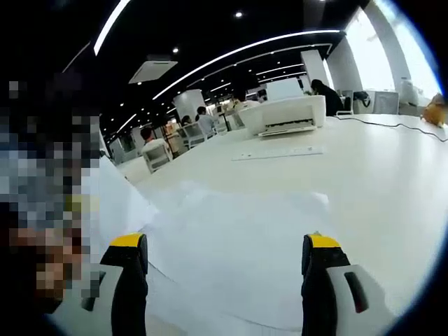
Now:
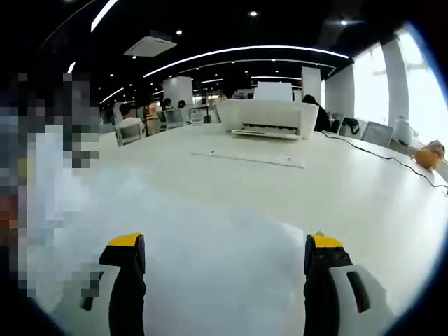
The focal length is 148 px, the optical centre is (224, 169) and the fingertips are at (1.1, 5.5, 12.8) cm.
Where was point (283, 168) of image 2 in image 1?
[306, 157]
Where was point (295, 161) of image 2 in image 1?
[315, 149]
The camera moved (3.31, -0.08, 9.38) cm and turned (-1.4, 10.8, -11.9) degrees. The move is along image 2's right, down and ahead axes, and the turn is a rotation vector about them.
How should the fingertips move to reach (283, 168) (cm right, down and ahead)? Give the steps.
Same point in image 1: (306, 157)
Lens distortion: too large to triangulate
Depth ≈ 28.6 cm
Right of the camera ≈ 12.1 cm
Down from the camera ≈ -0.3 cm
From the fingertips = (right, down, depth) - fingertips = (12.1, -0.3, 28.6) - (1.1, 5.5, 12.8) = (11.0, -5.8, 15.8) cm
Between the fingers? no
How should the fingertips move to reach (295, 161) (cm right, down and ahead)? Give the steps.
Same point in image 1: (315, 149)
Lens distortion: too large to triangulate
Depth ≈ 31.5 cm
Right of the camera ≈ 16.3 cm
Down from the camera ≈ -2.0 cm
From the fingertips = (right, down, depth) - fingertips = (16.3, -2.0, 31.5) - (1.1, 5.5, 12.8) = (15.2, -7.5, 18.7) cm
Between the fingers? no
